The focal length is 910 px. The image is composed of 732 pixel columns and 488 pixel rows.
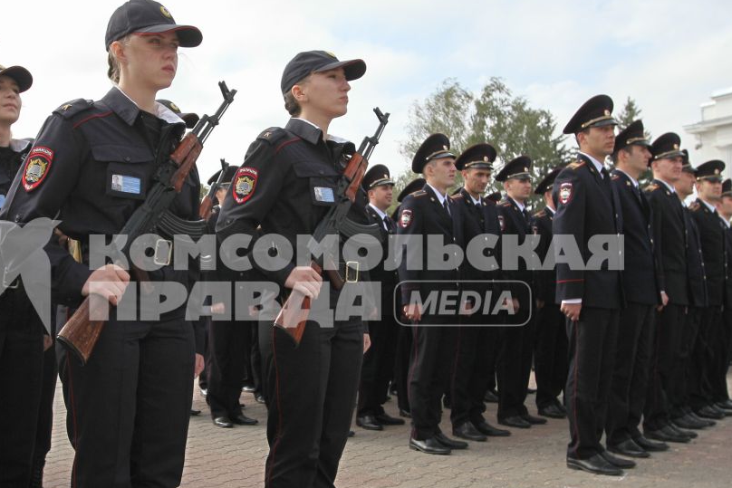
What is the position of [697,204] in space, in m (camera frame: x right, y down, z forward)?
(3.41, -0.40, 9.88)

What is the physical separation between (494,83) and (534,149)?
12.4ft

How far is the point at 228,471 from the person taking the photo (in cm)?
621

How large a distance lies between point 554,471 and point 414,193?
296cm

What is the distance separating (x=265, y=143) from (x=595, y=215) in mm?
3535

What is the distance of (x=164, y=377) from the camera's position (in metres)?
3.20

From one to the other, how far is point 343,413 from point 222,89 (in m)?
1.49

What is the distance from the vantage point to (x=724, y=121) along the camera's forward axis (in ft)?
194

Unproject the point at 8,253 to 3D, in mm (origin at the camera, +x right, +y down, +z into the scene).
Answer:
(-1245, 35, 3056)

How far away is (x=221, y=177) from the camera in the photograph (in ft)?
27.9

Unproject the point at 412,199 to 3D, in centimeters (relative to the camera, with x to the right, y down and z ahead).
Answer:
(40, -39, 820)

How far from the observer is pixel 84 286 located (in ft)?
9.87

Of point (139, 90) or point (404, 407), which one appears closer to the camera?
point (139, 90)

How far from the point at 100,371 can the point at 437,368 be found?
4.48m

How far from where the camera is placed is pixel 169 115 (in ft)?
11.3

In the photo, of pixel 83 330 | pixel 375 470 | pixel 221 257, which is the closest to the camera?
pixel 83 330

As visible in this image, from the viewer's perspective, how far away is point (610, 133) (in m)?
7.04

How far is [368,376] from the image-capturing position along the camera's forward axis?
27.5 feet

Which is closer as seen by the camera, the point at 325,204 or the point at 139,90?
the point at 139,90

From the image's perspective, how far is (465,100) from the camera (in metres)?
44.4

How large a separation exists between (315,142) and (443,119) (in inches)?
1589

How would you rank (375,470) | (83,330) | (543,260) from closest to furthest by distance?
(83,330) → (375,470) → (543,260)

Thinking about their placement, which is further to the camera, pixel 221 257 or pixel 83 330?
pixel 221 257
